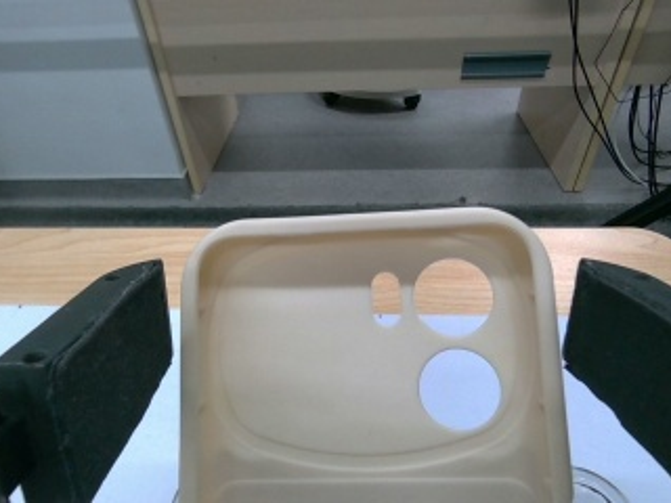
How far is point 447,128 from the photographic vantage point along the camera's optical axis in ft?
5.735

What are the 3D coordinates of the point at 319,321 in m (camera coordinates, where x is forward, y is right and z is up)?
(0.108, -0.004, -0.017)

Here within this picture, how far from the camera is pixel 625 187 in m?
1.409

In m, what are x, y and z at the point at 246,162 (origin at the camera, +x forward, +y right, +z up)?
(1.632, -0.321, 0.320)

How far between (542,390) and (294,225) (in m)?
0.063

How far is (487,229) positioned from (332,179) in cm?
143.5

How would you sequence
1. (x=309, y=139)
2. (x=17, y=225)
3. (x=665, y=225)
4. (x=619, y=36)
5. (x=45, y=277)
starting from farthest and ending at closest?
1. (x=309, y=139)
2. (x=17, y=225)
3. (x=665, y=225)
4. (x=619, y=36)
5. (x=45, y=277)

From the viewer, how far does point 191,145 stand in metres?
1.407

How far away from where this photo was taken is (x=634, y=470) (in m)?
0.171

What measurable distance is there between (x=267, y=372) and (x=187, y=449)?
0.080ft

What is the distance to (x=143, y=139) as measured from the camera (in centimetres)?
134.4

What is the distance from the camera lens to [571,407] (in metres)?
0.192

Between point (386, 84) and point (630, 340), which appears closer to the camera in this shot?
point (630, 340)

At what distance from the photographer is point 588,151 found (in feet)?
4.287

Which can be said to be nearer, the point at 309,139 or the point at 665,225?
the point at 665,225

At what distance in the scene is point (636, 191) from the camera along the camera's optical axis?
54.67 inches

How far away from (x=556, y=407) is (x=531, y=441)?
2.0 centimetres
